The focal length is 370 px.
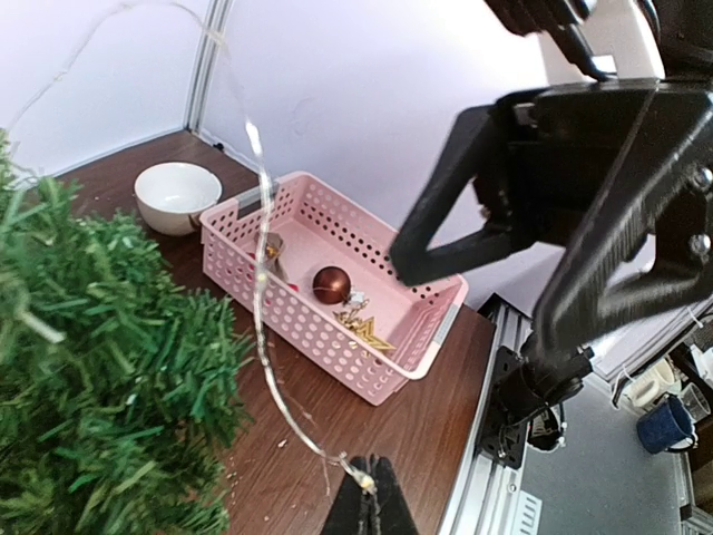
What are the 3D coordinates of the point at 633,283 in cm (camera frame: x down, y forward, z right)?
(0.1, 8.2, 7.0)

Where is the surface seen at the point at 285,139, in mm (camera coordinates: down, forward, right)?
(-258, 657, -151)

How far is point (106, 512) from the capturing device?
0.261 ft

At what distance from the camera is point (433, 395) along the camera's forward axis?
447 mm

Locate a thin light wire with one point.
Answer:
(261, 285)

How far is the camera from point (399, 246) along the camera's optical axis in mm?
124

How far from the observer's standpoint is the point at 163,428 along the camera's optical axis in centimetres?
11.6

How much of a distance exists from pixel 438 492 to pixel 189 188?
1.633 ft

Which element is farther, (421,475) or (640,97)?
(421,475)

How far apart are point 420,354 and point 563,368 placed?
167 millimetres

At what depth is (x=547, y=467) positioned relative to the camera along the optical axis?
0.419 metres

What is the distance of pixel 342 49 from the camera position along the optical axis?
0.532 m

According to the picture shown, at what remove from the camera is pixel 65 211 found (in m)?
0.118

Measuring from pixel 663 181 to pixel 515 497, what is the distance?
1.411 ft

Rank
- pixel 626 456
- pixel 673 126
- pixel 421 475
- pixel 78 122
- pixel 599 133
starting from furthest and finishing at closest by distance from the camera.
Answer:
1. pixel 626 456
2. pixel 78 122
3. pixel 421 475
4. pixel 599 133
5. pixel 673 126

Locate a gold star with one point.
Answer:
(367,328)

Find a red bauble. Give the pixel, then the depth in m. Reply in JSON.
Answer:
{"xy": [331, 284], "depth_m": 0.452}

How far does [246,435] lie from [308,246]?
0.297m

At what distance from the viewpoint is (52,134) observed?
1.362 ft

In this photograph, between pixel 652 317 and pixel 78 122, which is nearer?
pixel 652 317
